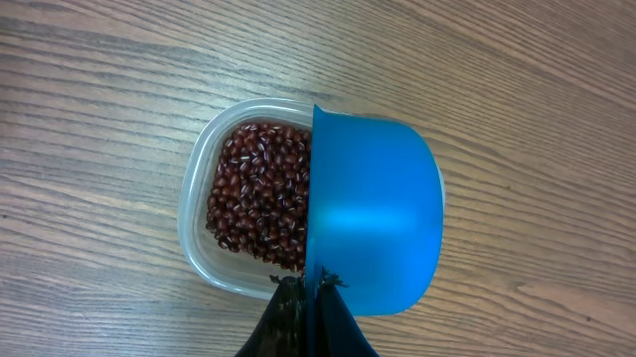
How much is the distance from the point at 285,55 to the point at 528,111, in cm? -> 23.4 cm.
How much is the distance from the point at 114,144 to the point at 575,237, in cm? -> 44.2 cm.
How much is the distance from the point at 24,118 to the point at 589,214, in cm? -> 50.8 cm.
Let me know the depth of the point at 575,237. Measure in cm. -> 33.7 cm.
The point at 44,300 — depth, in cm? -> 23.2 cm.
